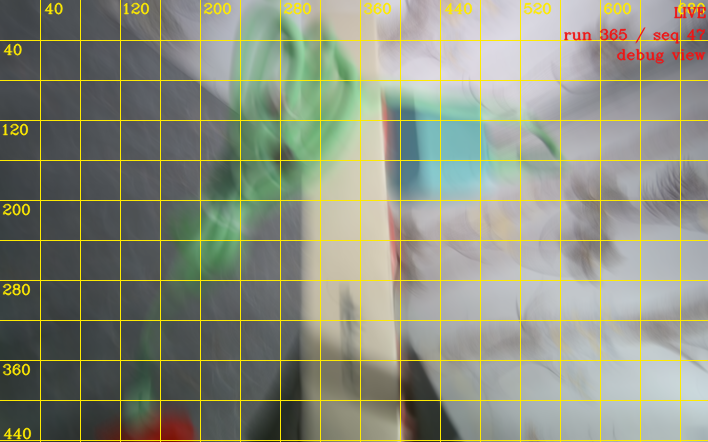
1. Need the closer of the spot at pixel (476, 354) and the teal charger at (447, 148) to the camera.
the teal charger at (447, 148)
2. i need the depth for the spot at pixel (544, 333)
roughly 0.535 metres
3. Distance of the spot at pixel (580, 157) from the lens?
roughly 0.581 metres
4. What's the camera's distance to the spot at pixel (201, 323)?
roughly 0.197 metres
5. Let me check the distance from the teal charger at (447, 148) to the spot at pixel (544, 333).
roughly 0.626 metres
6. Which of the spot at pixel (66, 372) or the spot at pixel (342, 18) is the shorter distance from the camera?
the spot at pixel (342, 18)
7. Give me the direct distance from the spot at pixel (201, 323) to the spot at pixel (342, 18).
roughly 0.217 metres
